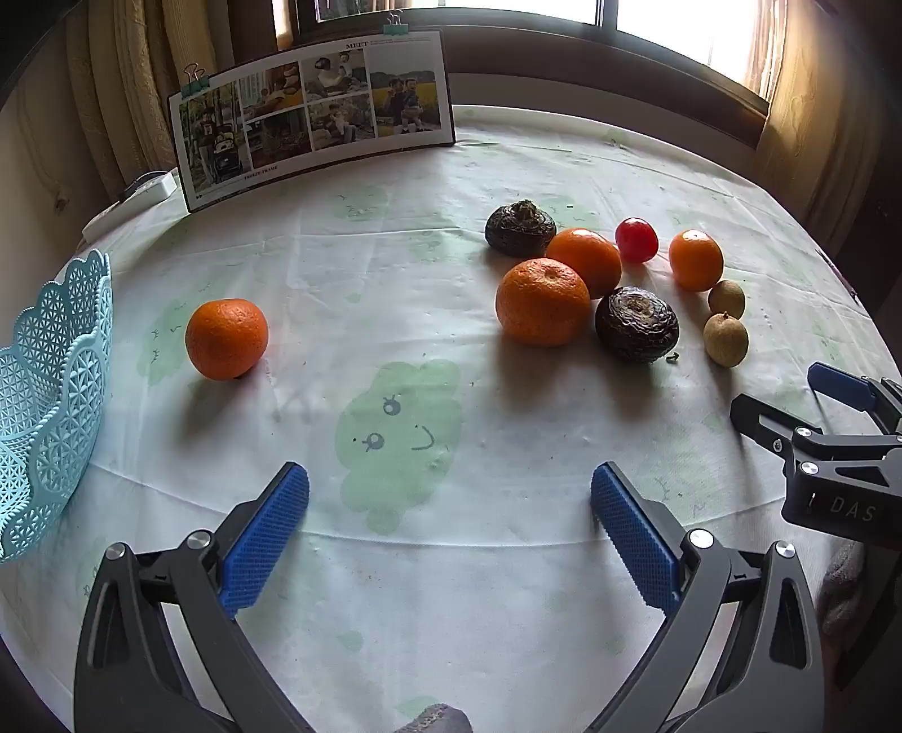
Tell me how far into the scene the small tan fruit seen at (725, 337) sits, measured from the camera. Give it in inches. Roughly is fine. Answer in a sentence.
The camera is 5 inches from the small tan fruit seen at (725, 337).
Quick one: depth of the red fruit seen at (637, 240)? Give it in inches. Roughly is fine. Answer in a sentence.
It's roughly 7 inches from the lens.
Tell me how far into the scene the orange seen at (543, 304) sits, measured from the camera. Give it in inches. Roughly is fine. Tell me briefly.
About 5 inches.
